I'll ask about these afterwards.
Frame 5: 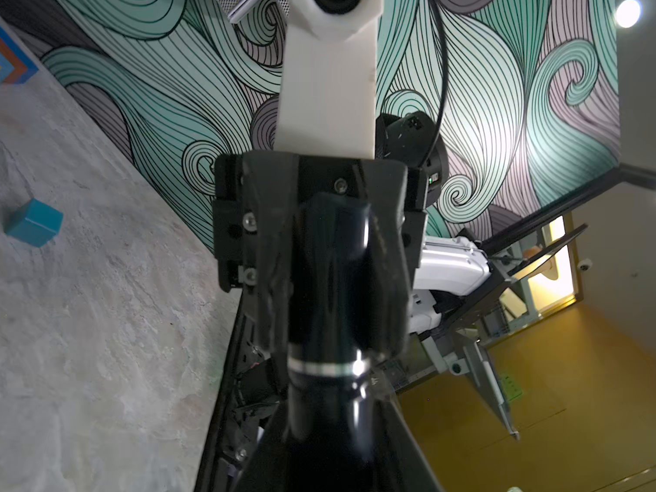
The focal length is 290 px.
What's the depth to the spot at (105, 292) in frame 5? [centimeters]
roughly 35.6cm
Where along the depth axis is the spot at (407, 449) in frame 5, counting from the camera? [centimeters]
roughly 6.8cm
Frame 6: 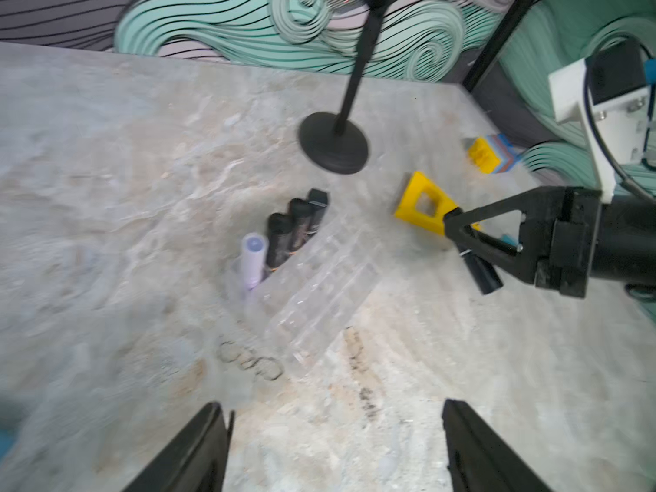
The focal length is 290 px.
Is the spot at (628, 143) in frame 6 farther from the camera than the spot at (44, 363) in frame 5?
no
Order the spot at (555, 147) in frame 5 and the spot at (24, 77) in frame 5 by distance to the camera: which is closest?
the spot at (24, 77) in frame 5
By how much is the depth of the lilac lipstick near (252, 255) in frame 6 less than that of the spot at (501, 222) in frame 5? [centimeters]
53.4cm
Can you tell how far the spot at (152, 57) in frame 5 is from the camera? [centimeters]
roughly 52.5cm
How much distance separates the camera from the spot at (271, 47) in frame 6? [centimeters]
roughly 51.3cm
